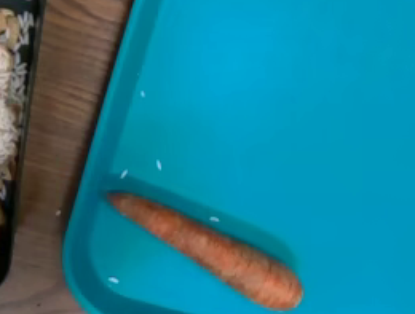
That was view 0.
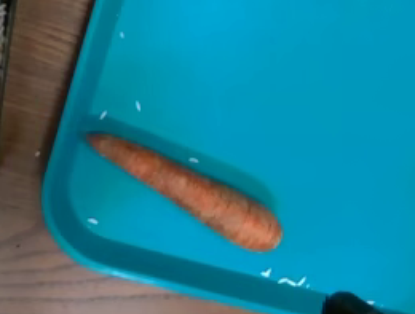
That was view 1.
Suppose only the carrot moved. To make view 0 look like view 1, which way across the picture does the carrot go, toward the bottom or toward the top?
toward the top
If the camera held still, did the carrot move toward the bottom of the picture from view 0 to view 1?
no
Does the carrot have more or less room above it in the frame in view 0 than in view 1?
more
